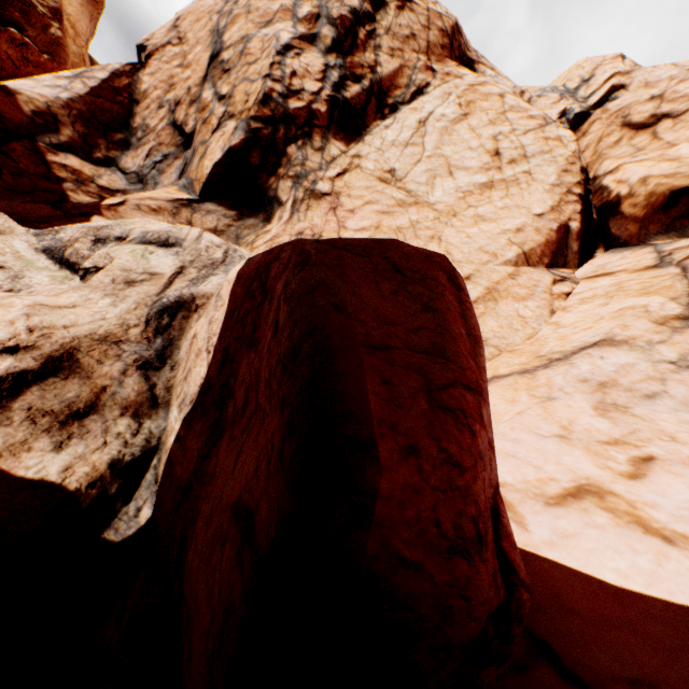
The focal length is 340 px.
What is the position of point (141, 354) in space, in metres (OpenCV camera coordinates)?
(-2.52, 0.13, 4.28)

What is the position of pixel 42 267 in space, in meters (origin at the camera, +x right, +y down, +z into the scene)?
(-6.23, -1.59, 7.11)

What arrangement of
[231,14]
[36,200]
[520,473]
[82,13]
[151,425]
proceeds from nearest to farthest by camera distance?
[151,425]
[520,473]
[36,200]
[231,14]
[82,13]

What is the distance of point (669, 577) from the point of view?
3.20 metres

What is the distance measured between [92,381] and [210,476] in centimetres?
257

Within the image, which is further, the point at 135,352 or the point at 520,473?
the point at 520,473

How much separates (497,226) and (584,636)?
11.8 m

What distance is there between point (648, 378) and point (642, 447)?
243 cm

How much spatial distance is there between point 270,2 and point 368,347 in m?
22.0

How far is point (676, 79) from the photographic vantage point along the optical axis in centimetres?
1455

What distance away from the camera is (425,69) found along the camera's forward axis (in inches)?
665

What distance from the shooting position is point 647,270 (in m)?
9.59

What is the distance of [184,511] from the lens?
100 inches

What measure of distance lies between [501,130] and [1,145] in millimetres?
20642

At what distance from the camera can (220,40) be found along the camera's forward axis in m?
16.8

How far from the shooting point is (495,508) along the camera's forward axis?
6.18ft

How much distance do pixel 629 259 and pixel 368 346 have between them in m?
12.9

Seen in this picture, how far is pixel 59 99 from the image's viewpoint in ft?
52.9

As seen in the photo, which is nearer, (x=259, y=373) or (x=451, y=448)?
(x=451, y=448)

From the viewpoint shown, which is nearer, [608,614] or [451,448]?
[451,448]

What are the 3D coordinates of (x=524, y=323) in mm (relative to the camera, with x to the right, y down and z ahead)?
(4977, -579, 9508)

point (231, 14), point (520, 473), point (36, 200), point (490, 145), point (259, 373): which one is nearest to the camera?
point (259, 373)

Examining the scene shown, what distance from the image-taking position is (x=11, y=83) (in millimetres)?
16109
